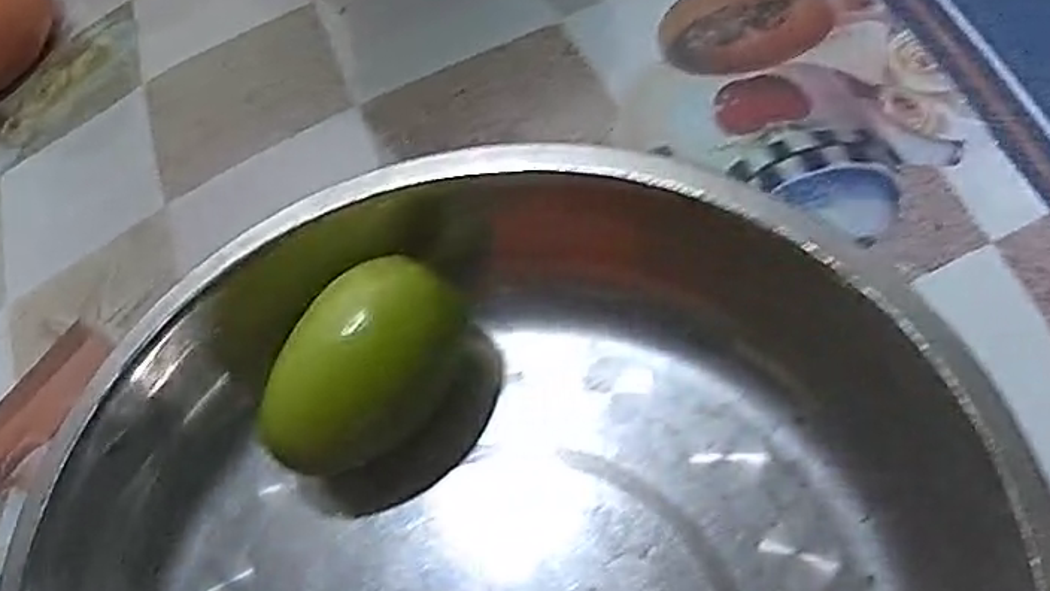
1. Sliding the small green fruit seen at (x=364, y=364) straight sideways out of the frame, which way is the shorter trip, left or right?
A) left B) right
A) left
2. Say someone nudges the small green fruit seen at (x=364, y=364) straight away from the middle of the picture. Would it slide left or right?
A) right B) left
B) left
